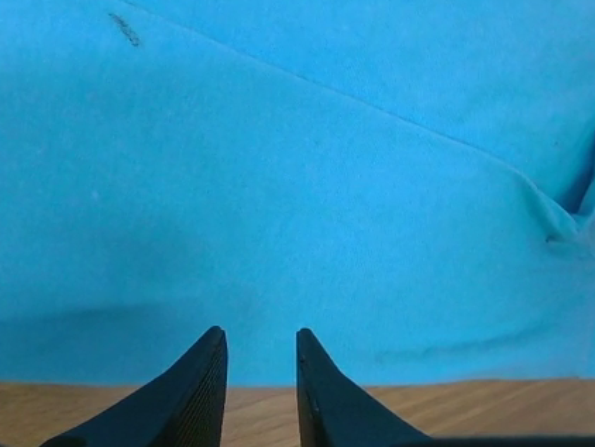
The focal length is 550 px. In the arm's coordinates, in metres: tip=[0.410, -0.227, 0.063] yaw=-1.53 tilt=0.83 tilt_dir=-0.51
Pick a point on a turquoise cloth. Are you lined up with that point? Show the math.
Turquoise cloth: pixel (113, 143)
Where the gripper would land, going straight down: (199, 304)
Offset right in the picture ≈ -0.026 m
Offset up in the picture ≈ 0.052 m
Picture right, in the arm's axes = (cos(yaw), sin(yaw)) = (cos(-1.53), sin(-1.53)) = (0.041, -0.999)
Picture up, in the arm's axes = (-sin(yaw), cos(yaw)) = (0.999, 0.041)
Move = offset right * picture right + offset up * picture up = -0.026 * (0.041, -0.999) + 0.052 * (0.999, 0.041) = (0.051, 0.028) m
Target = tip + move = (0.410, -0.227) + (0.051, 0.028) = (0.461, -0.199) m
Length of the move = sqrt(0.051^2 + 0.028^2) = 0.058 m
Lined up (within 0.02 m)? 0.058 >= 0.02, so no
